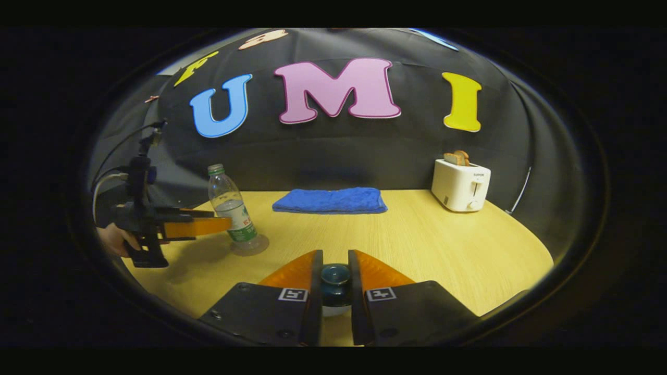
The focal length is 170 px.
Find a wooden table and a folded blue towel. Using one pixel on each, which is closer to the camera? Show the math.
Wooden table: pixel (417, 245), depth ~ 31.6 cm
Folded blue towel: pixel (330, 201), depth ~ 54.2 cm
Compare the depths: 31.6 < 54.2
Answer: wooden table
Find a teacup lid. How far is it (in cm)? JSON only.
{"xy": [335, 276], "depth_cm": 10.3}
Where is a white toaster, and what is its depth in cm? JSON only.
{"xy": [460, 185], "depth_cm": 37.2}
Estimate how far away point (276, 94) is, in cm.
46.4
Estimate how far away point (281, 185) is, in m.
0.672
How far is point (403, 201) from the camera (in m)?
0.540
